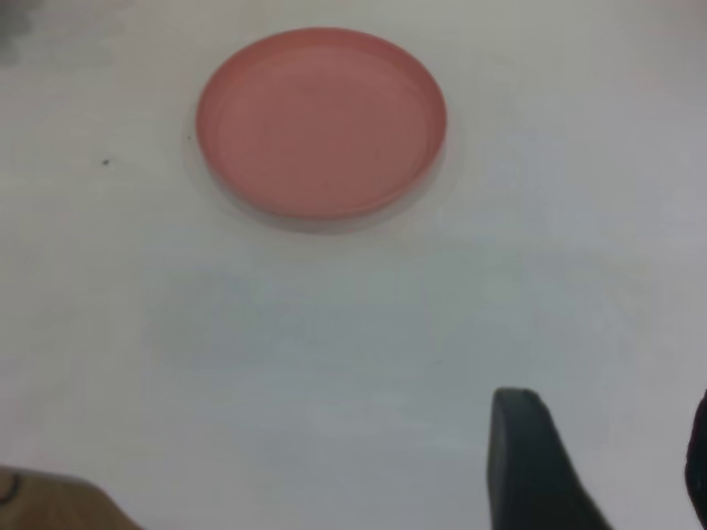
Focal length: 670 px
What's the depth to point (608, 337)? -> 474 millimetres
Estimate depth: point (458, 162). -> 556 millimetres
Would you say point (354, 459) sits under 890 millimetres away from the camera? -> yes
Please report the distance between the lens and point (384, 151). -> 553 millimetres
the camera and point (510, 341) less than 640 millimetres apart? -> yes
